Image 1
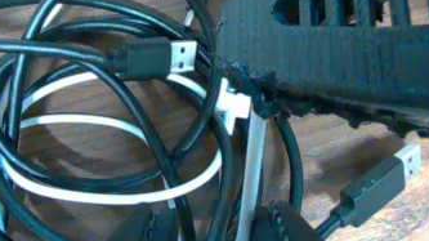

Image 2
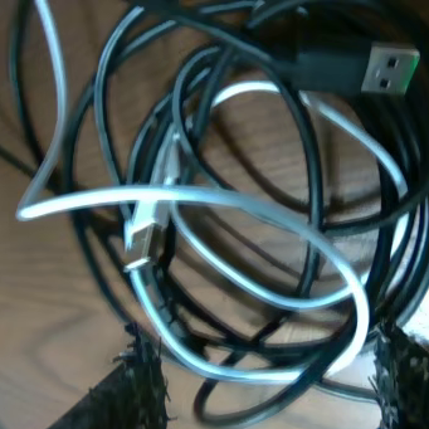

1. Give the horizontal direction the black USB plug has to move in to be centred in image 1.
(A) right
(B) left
(A) right
